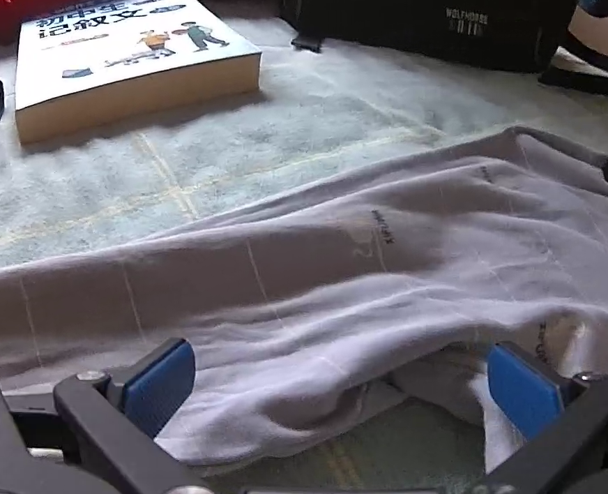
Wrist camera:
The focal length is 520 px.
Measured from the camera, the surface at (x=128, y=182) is 28 centimeters away.
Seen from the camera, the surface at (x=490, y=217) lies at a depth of 26 centimeters.
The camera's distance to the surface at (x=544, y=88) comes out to 46 centimeters.
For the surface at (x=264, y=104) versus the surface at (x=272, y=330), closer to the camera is the surface at (x=272, y=330).
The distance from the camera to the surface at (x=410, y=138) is 33 centimeters.
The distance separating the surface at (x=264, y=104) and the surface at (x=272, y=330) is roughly 20 centimeters.
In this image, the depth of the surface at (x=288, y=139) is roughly 31 centimeters.
